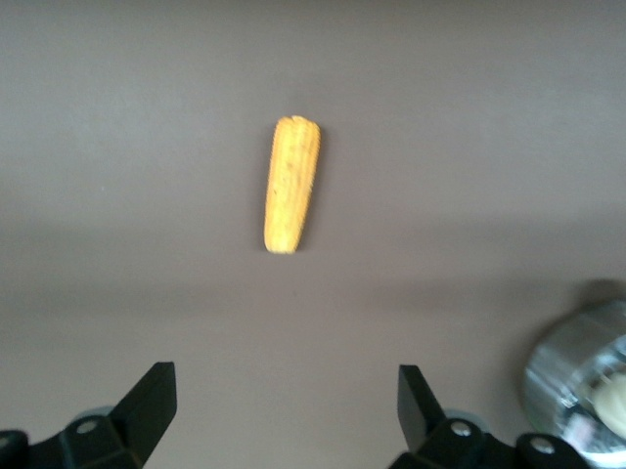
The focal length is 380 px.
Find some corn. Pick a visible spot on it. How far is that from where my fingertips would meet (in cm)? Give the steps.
Where the fingertips would meet: pixel (290, 373), depth ≈ 16.4 cm
Corn: pixel (296, 134), depth ≈ 40.8 cm
Ahead = object depth − fingertip depth = 40.8 − 16.4 = 24.4 cm
Right of the fingertips ≈ -0.9 cm
Down from the fingertips ≈ -16.9 cm
Total distance = √(ahead² + right² + down²) = √(24.4² + (-0.9)² + (-16.9)²) = 29.7 cm
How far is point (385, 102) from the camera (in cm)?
43.9
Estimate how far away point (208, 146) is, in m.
0.457
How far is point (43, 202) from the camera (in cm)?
47.8
